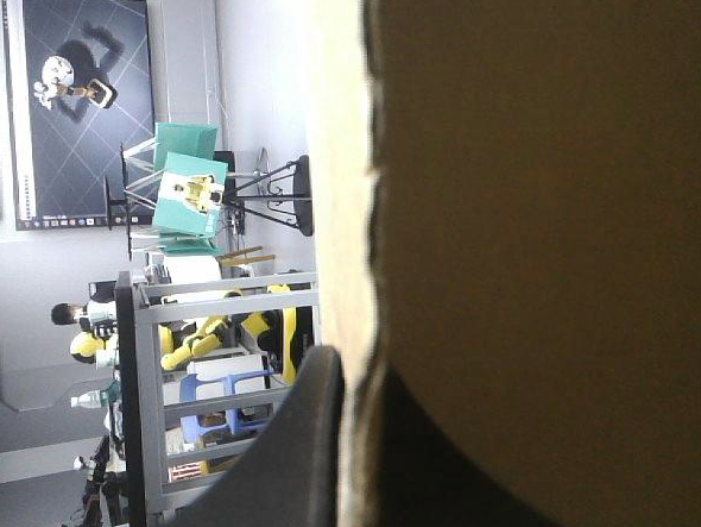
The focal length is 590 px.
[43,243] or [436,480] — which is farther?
[43,243]

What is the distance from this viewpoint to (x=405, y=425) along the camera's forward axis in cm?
8.6

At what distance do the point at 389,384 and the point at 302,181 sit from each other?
339.4cm

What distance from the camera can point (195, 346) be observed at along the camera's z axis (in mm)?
3486

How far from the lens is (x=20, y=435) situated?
4298 mm

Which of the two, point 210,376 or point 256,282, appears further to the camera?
point 210,376

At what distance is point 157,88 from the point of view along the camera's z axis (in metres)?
4.730

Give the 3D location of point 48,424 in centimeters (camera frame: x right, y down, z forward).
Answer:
(-219.1, 116.0, 434.2)

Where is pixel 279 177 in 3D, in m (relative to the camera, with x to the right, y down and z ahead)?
(-0.456, -0.553, 3.753)

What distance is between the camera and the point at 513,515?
0.065m

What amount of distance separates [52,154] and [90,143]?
287 mm

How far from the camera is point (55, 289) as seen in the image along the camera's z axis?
4.482 meters

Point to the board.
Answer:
[540,217]

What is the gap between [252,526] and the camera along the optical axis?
6.3cm

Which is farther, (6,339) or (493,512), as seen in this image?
(6,339)

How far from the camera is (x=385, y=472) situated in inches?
2.94

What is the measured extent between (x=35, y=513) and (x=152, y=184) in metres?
2.445

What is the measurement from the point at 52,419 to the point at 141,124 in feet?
7.672
